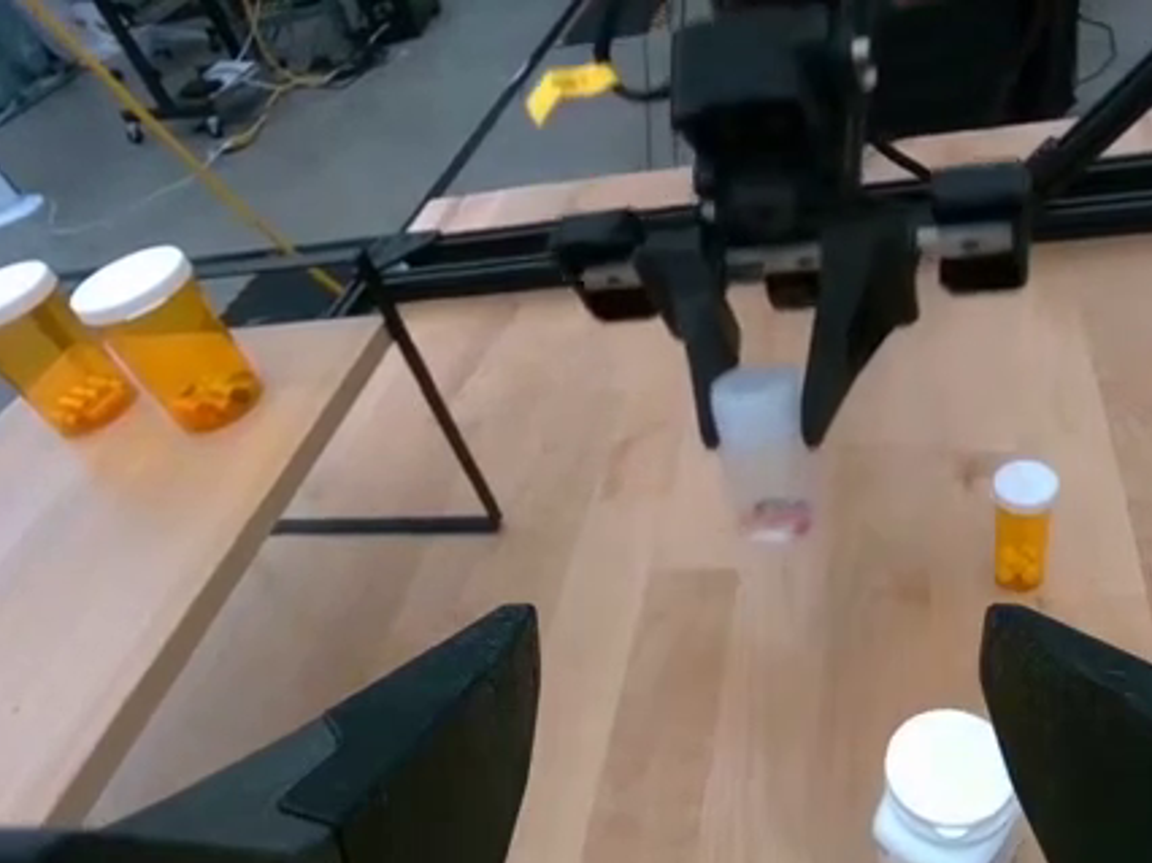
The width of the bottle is 31 millimeters.
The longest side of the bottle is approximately 64 millimeters.
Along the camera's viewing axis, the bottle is 305 millimeters out.
